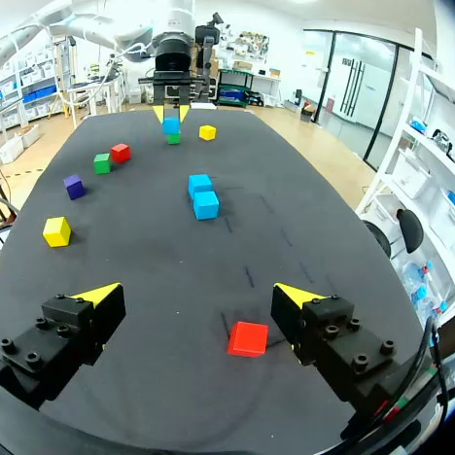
Which direction on screen, down or up, brings the red cube at 248,338 to the blue cube at 206,201? Up
Which horizontal direction in the frame leads the yellow cube at 57,230 to the red cube at 248,338? Right
Vertical direction only, in the image: which way is the red cube at 248,338 from the purple cube at 75,188, up or down? Down
The blue cube at 206,201 is fixed in place; which horizontal direction should the purple cube at 75,188 be shifted to reach it? Right
